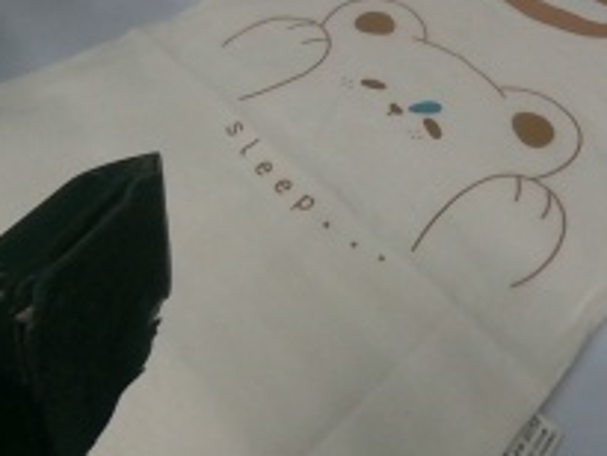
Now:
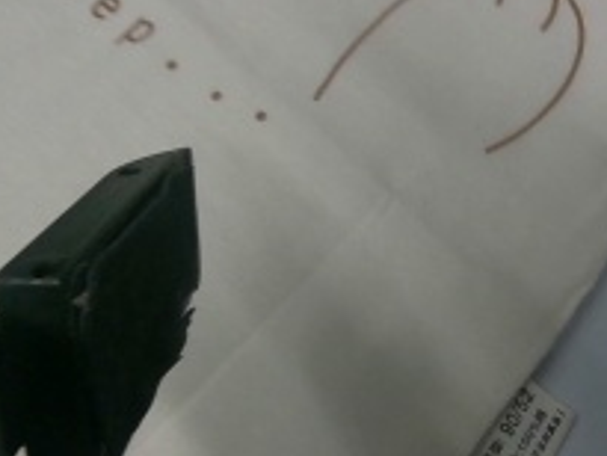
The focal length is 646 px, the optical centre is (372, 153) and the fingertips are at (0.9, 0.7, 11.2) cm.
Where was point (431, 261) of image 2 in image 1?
[482, 347]
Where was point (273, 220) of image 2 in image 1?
[390, 319]
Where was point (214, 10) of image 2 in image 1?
[349, 193]
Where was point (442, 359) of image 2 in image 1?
[489, 399]
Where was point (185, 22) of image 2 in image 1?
[332, 198]
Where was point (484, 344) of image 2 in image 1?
[511, 392]
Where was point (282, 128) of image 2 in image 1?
[394, 266]
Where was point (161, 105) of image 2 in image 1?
[321, 248]
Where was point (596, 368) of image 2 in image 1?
[574, 408]
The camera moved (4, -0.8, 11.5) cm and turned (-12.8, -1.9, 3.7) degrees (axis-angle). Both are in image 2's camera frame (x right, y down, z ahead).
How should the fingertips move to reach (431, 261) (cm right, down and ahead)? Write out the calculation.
In image 1: (482, 347)
Lens distortion: small
With the camera's turn undone = (482, 347) rotated by (12.8, 1.9, -3.7) degrees = (507, 190)
Disparity in x = 507 - 431 = 76 px
Pixels from centre = 507 - 372 = 135 px
Depth = (focal length * move right - pixels from centre * move ahead) / disparity = (646 * 4 - 135 * 11.5) / 76 = (2584 - 1552.5) / 76 = 1031.5 / 76 = 13.6 cm
Right of the camera = (x - centre x) * depth / focal length = (431 - 372) * 13.6 / 646 = 1.2 cm
Down from the camera = (y - centre y) * depth / focal length = (261 - 153) * 13.6 / 646 = 2.3 cm
Offset = (right, down, depth) - fingertips = (1.2, 2.3, 13.6) - (0.9, 0.7, 11.2) = (0.3, 1.6, 2.4) cm
If I closed now, would that point be between the fingertips? no
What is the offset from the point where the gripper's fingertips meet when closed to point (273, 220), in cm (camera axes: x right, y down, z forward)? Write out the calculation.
In image 1: (390, 319)
Lens distortion: small
With the camera's turn undone = (390, 319) rotated by (12.8, 1.9, -3.7) degrees = (416, 169)
Disparity in x = 416 - 273 = 143 px
Pixels from centre = 416 - 372 = 44 px
Depth = (focal length * move right - pixels from centre * move ahead) / disparity = (646 * 4 - 44 * 11.5) / 143 = (2584 - 506) / 143 = 2078 / 143 = 14.5 cm
Right of the camera = (x - centre x) * depth / focal length = (273 - 372) * 14.5 / 646 = -2.2 cm
Down from the camera = (y - centre y) * depth / focal length = (220 - 153) * 14.5 / 646 = 1.5 cm
Offset = (right, down, depth) - fingertips = (-2.2, 1.5, 14.5) - (0.9, 0.7, 11.2) = (-3.1, 0.8, 3.3) cm
If I closed now, would that point be between the fingertips? no
